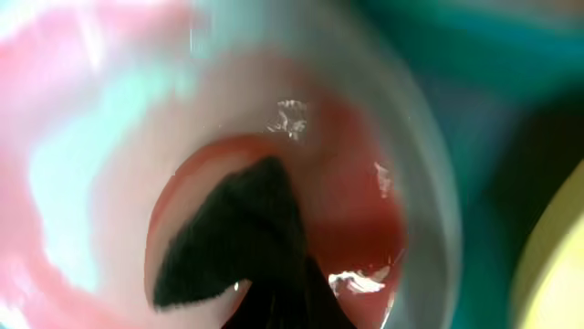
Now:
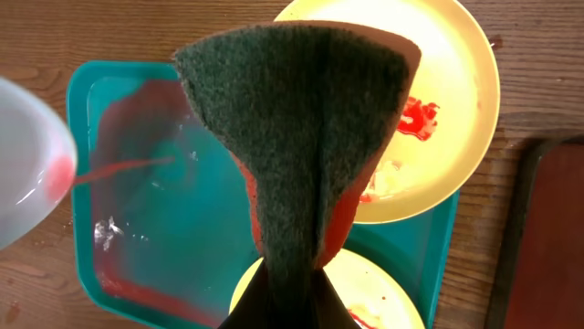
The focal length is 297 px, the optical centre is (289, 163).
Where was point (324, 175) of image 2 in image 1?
moved
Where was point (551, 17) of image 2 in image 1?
out of view
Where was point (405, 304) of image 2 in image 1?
out of view
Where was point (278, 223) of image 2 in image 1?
moved
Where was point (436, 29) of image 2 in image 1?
out of view
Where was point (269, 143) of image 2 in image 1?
moved
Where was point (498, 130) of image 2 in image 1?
out of view
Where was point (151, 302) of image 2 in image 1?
out of view
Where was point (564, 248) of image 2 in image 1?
out of view
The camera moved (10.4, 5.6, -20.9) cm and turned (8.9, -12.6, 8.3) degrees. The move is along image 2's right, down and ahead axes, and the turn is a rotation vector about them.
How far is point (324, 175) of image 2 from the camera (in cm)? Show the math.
In image 1: it moved, so can't triangulate
Estimated depth ≈ 6.6 cm
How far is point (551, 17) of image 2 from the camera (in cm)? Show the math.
In image 1: out of view, so can't triangulate
Estimated depth ≈ 20.8 cm
